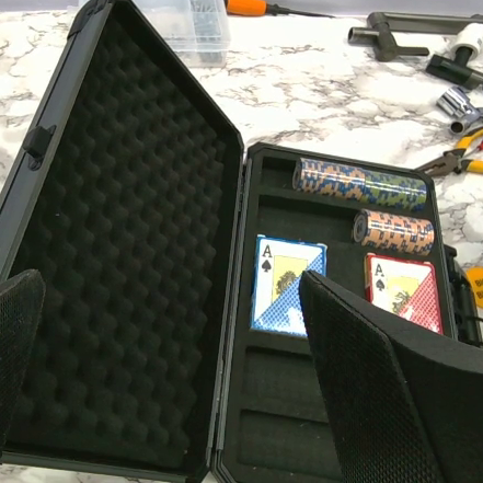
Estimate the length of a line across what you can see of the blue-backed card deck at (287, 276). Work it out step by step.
Actual size ≈ 8.8 cm
Opposite edges: (279, 331), (293, 240)
Size in pixels = √((293 − 279)² + (331 − 240)²) = 92 px
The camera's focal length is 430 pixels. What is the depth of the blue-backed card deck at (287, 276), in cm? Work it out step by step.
Depth = focal length × actual size ÷ size in pixels = 430 × 8.8 ÷ 92 = 41.1 cm
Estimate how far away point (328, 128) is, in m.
0.563
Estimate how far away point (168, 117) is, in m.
0.400
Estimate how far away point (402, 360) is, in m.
0.080
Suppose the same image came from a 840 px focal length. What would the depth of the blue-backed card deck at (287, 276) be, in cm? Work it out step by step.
Depth = focal length × actual size ÷ size in pixels = 840 × 8.8 ÷ 92 = 80.3 cm
